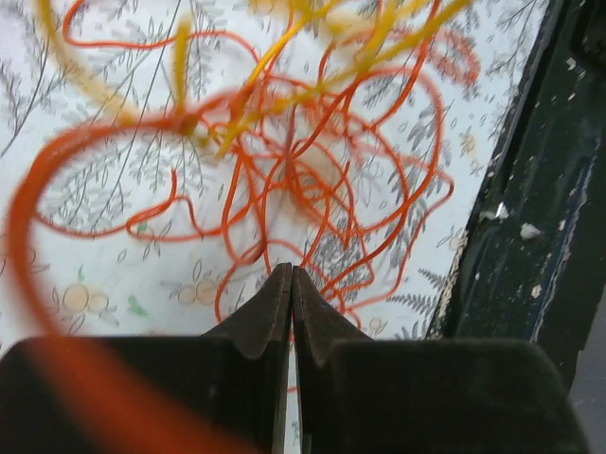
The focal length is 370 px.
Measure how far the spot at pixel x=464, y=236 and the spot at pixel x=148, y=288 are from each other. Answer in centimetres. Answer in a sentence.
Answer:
Measured point to point, the spot at pixel x=464, y=236 and the spot at pixel x=148, y=288 are 19.5 cm apart.
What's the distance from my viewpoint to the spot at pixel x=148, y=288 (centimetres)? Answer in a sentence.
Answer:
By my estimate, the spot at pixel x=148, y=288 is 18.4 cm from the camera.
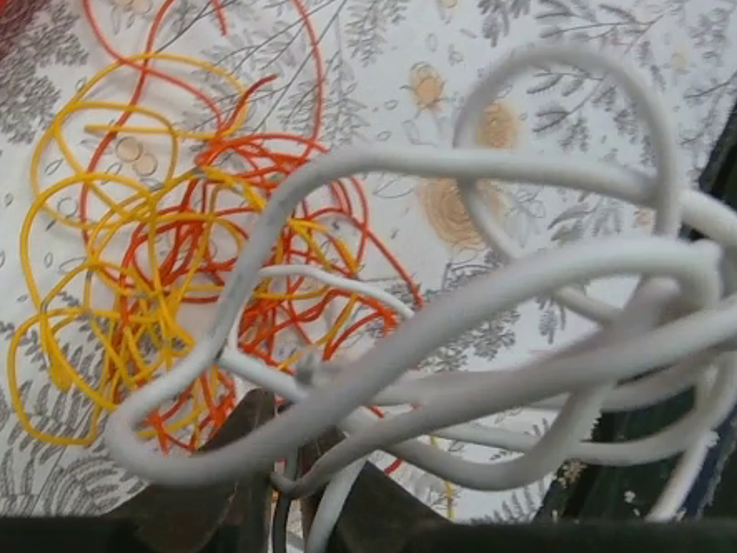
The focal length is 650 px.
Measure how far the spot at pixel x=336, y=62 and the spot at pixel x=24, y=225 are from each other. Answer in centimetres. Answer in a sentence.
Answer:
Measured point to point, the spot at pixel x=336, y=62 and the spot at pixel x=24, y=225 are 14.5 cm apart.
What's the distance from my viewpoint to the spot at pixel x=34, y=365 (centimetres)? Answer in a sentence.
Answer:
By my estimate, the spot at pixel x=34, y=365 is 20.8 cm from the camera.
